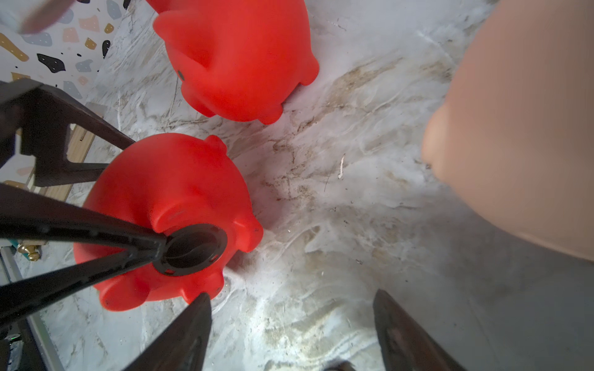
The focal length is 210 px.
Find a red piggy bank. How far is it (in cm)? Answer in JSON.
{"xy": [238, 45], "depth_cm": 13.2}
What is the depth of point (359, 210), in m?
0.152
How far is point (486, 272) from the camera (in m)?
0.114
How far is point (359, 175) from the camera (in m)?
0.158
